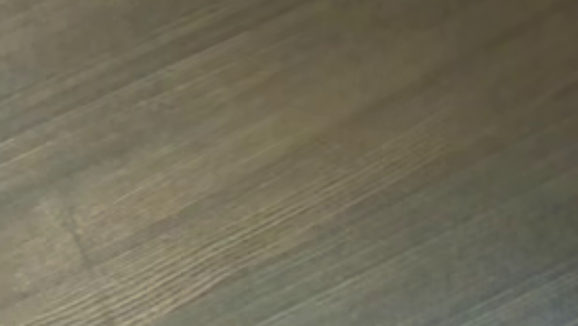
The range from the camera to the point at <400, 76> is 0.47 m.
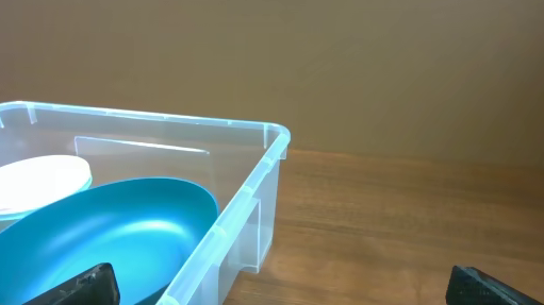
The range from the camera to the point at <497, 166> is 0.58 m.
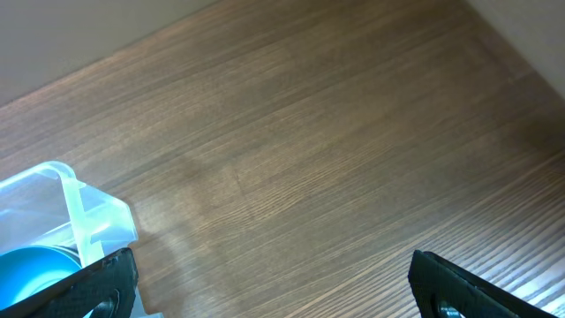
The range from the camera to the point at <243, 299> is 0.38 m.
